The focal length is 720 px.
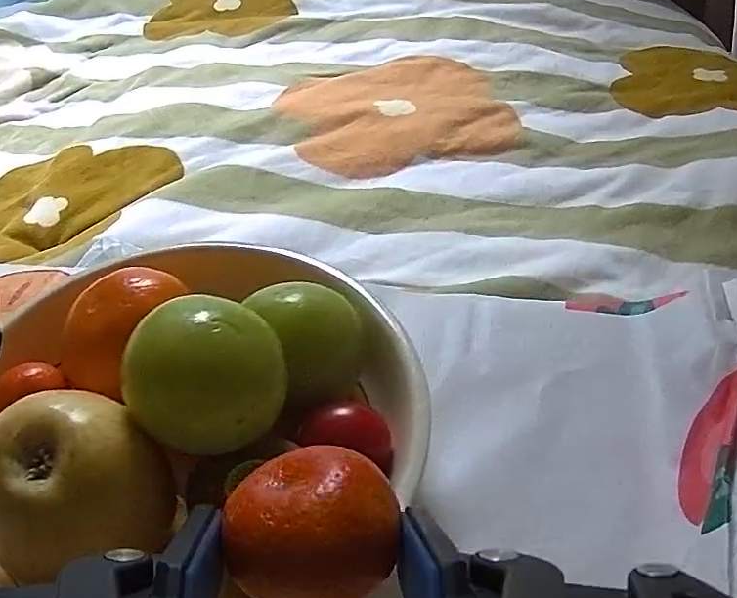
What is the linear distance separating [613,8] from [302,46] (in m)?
0.51

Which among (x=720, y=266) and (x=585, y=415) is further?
(x=720, y=266)

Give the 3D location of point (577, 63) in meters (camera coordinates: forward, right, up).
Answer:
(0.918, 0.282, 0.317)

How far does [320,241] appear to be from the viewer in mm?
677

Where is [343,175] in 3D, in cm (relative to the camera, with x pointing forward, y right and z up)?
(75.5, -2.5, 12.9)

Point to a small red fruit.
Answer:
(344, 430)

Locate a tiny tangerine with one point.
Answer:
(26, 386)

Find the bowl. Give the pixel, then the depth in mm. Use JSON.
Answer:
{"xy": [417, 386], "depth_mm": 265}

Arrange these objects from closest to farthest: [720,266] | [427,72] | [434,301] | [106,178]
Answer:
[434,301]
[720,266]
[106,178]
[427,72]

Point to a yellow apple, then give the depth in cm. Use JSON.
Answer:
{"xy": [70, 478], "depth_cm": 20.7}

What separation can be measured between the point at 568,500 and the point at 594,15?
965 mm

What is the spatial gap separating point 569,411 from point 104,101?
0.86 metres

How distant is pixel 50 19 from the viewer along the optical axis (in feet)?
3.85

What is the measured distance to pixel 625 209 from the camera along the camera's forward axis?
2.224 ft

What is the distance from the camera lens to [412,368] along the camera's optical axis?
270mm

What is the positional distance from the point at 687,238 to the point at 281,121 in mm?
468

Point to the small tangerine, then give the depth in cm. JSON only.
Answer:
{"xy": [307, 541], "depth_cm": 12.2}

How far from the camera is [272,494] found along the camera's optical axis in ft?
0.42

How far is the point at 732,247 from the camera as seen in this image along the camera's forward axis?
2.043 ft

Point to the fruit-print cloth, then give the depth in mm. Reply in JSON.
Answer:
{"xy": [569, 386], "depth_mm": 305}

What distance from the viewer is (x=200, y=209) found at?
71.2 centimetres

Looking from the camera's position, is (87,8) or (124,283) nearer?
(124,283)

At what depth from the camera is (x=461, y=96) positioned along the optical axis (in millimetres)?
868
